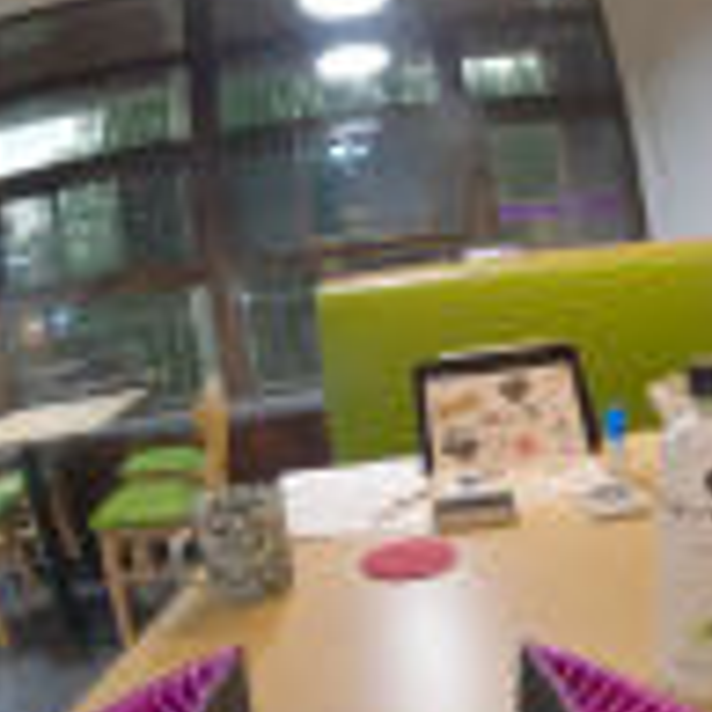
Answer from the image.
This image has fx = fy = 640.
Prompt: What's the range from the camera to the tablet-like screen located at 510,414?
Response: approx. 0.87 m

Prompt: Who's closer to the camera, the small cup located at 245,539 or the point at 656,297?
Response: the small cup located at 245,539

Prompt: Estimate the true distance between the tablet-like screen located at 510,414 and the small cup located at 245,539.
Response: approx. 0.47 m

Prompt: Let me know the depth of the point at 135,157.
Response: approx. 2.94 m

